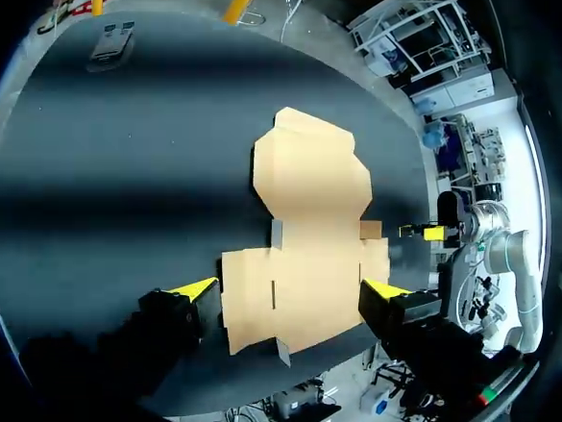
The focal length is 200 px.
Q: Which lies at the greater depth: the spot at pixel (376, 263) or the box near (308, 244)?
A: spot at pixel (376, 263)
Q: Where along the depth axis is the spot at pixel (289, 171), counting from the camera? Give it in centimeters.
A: 29.9
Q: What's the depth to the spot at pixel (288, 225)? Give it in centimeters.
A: 29.0
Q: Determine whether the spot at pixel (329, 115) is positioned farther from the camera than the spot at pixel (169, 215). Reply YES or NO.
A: YES
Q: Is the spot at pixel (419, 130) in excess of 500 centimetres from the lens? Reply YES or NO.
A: NO
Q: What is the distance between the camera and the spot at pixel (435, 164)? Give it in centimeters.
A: 311.2
